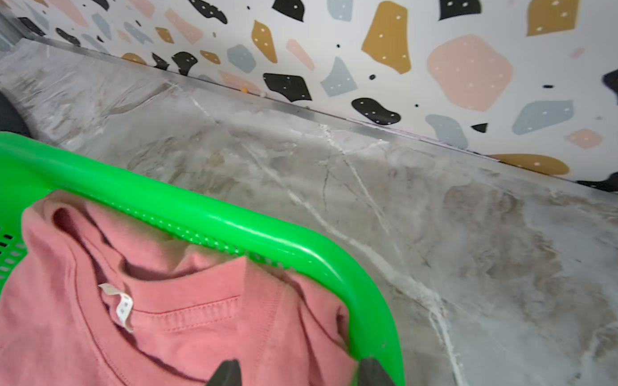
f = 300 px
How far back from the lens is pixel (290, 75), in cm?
31.1 centimeters

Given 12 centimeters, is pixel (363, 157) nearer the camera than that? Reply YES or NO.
NO

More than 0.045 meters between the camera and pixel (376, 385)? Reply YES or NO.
YES

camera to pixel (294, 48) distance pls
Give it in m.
0.280 meters

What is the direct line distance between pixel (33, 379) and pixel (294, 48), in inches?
12.1 inches

